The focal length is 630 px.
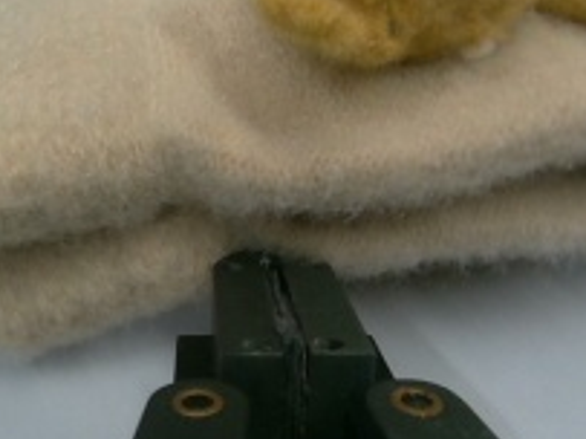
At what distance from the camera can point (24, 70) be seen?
10.8cm

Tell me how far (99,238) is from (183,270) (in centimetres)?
1.4

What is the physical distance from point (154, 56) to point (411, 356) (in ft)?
0.221

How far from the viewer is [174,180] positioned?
8.8 cm

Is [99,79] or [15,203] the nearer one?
[15,203]

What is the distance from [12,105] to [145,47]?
0.084 feet

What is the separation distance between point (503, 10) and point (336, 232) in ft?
0.162

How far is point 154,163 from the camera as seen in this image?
0.092 m

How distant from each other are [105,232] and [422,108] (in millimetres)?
50

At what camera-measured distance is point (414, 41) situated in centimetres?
10.4

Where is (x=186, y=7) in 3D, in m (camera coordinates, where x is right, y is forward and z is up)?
(-0.018, 0.107, 0.036)

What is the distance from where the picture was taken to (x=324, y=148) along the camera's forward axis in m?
0.091

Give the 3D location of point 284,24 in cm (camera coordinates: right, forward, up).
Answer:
(-0.2, 9.5, 2.9)

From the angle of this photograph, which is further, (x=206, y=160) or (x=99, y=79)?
(x=99, y=79)

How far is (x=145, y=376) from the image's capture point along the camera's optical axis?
9.8 centimetres

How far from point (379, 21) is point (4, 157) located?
0.211ft

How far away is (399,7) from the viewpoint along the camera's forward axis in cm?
10.6

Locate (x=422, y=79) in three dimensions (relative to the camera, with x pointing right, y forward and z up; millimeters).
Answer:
(19, 98, 21)

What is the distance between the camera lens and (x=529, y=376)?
0.121 meters

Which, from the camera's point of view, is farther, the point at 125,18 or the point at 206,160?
the point at 125,18

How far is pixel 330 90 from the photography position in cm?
9.4
